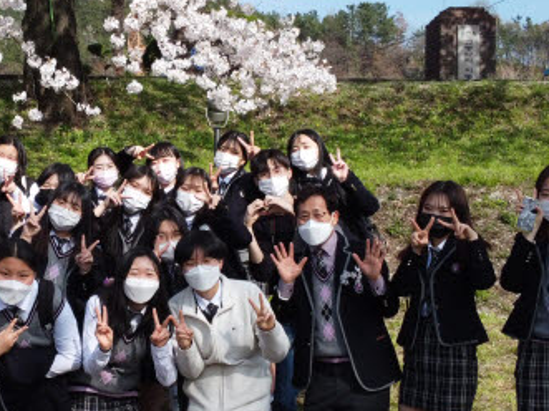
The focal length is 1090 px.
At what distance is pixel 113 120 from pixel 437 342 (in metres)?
8.58

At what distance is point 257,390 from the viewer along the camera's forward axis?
463 cm

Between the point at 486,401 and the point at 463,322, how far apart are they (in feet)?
8.00

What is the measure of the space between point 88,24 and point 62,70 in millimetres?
6534

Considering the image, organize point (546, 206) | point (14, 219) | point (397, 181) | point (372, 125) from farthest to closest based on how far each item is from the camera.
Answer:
point (372, 125), point (397, 181), point (14, 219), point (546, 206)

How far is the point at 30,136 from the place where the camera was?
1198 cm

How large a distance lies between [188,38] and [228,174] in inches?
226

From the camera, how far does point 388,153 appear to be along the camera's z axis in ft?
41.0

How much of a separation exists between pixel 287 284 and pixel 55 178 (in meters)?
1.49

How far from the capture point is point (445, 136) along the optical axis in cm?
1309

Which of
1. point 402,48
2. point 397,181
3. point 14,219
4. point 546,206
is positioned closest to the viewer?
point 546,206

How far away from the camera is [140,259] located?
4.54m

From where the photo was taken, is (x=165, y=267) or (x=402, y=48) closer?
(x=165, y=267)

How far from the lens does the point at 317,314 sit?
481 cm

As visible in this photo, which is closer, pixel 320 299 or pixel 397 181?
pixel 320 299

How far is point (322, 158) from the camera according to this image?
5.51 m

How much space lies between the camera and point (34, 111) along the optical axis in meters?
11.9

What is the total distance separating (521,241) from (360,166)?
22.9ft

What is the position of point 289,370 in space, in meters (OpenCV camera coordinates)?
(0.07, 0.84, 5.60)

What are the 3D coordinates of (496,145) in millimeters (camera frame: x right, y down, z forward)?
(2473, -685, 12847)

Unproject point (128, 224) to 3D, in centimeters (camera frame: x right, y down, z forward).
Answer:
(-71, 9, 530)

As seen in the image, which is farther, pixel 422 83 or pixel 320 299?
pixel 422 83
